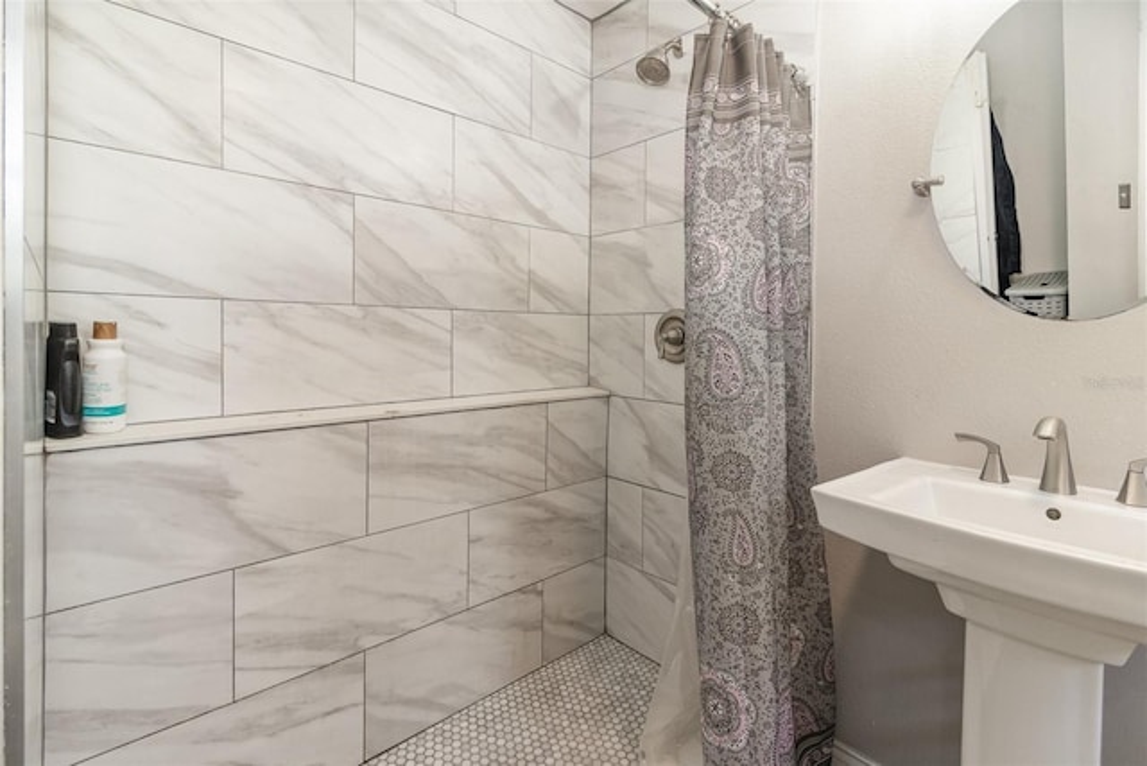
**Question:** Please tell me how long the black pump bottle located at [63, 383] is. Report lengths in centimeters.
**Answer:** 20.4 cm

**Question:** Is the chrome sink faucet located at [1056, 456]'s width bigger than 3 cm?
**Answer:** yes

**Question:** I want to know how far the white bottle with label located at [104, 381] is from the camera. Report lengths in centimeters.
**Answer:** 119.4 cm

